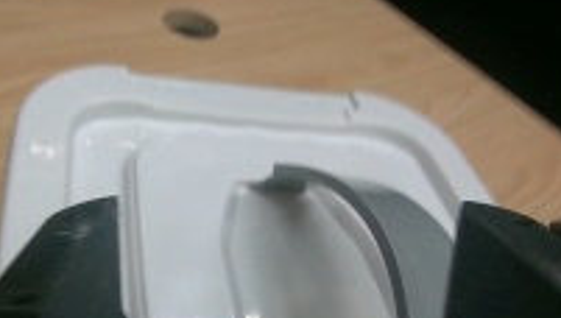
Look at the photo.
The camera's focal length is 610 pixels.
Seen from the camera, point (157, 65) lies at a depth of 46.6 cm.
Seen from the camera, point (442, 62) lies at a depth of 59.5 cm.
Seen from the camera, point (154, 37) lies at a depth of 49.6 cm.
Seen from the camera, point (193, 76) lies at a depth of 46.9 cm.
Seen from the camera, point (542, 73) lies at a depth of 77.3 cm.
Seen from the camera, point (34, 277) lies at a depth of 7.1 cm.
